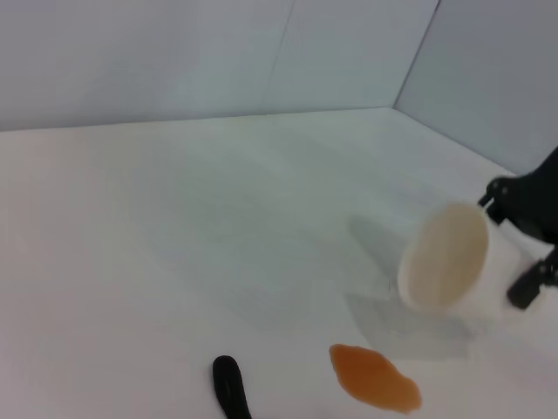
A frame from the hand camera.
Q1. Would the point at [523, 91] be more than 200 cm from the camera in this shot?
A) No B) Yes
A1. A

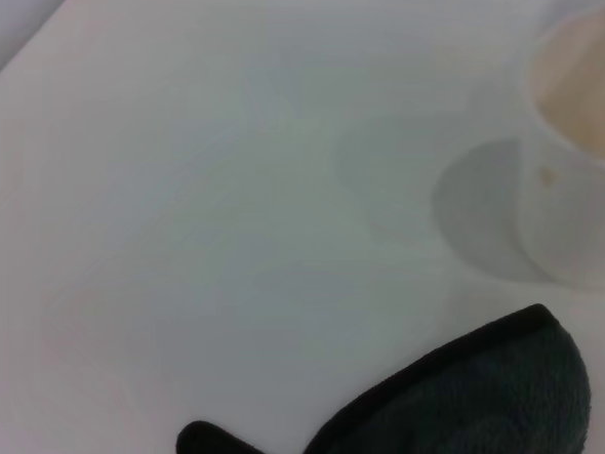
Q2. Would the point at [401, 380] be more than 52 cm from the camera in this shot?
A) No B) Yes
A2. A

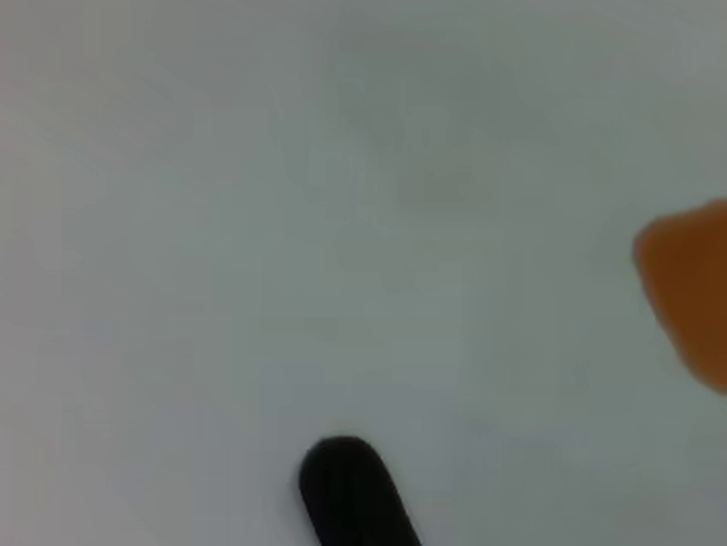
Q3. Would the point at [493, 38] be more than 60 cm from the camera in this shot?
A) Yes B) No
A3. B

